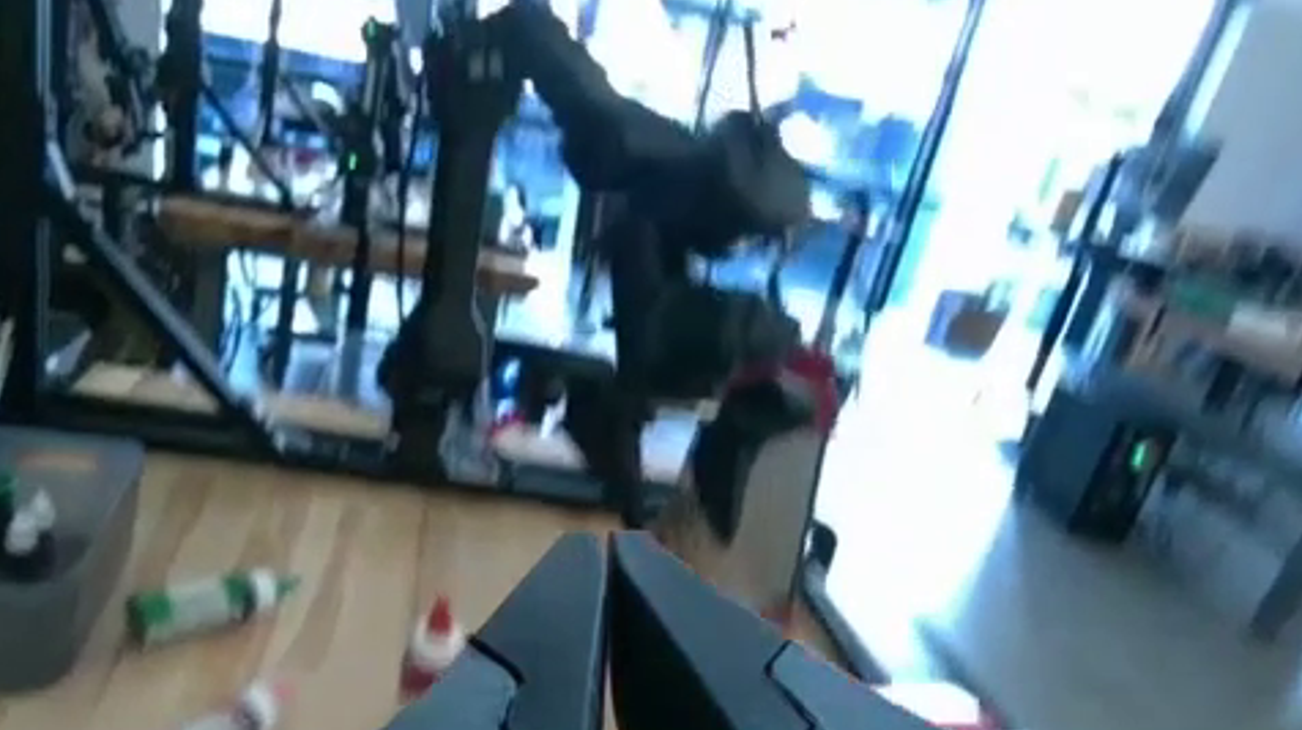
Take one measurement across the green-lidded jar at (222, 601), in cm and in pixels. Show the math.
Physical size ≈ 12.0 cm
Opposite edges: (126, 622), (298, 586)
Size in the image = sqrt((298 - 126)^2 + (622 - 586)^2) = 176 px
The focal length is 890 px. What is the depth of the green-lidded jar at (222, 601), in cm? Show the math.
Depth = focal length * physical size / size in the image = 890 * 12.0 / 176 = 60.7 cm
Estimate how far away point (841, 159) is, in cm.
466.1
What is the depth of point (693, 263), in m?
0.54
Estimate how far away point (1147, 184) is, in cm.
369.4
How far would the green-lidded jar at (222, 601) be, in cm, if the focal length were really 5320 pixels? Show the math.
Depth = focal length * physical size / size in the image = 5320 * 12.0 / 176 = 362.7 cm
